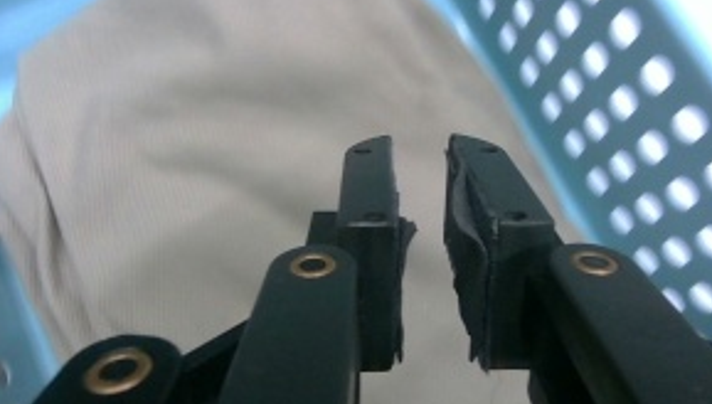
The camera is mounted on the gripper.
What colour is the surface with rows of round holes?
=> It is light blue.
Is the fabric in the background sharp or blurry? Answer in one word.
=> Blurry
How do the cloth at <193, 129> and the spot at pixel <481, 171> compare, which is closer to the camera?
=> Going with the spot at pixel <481, 171>.
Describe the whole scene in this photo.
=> A black two-fingered gripper with brass-coloured rings at its joints points into a light blue container with a perforated side. Beneath the gripper lies a wrinkled beige cloth. The gripper's jaws are slightly apart with nothing held between them.
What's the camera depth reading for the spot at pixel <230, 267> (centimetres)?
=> Approximately 18.0 cm.
